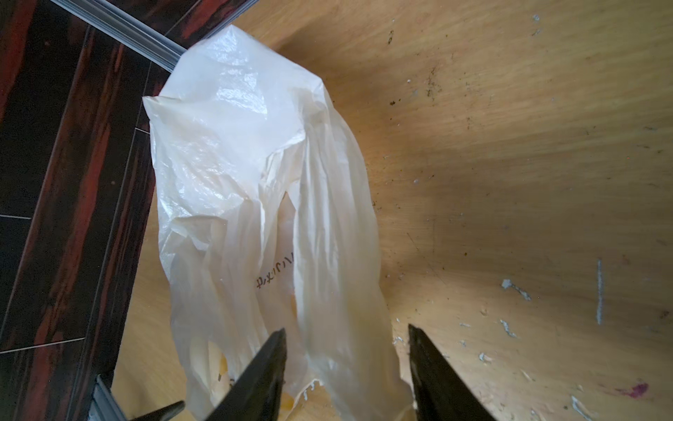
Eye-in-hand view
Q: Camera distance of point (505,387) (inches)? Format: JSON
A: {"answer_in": 5.6}
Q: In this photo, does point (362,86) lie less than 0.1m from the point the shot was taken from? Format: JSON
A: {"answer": false}
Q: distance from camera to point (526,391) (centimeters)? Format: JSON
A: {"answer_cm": 13.7}
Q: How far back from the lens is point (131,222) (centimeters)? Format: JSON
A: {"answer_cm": 57.4}
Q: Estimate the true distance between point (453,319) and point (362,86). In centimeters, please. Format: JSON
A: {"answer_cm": 21.3}
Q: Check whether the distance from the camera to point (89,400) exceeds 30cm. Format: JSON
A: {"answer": true}
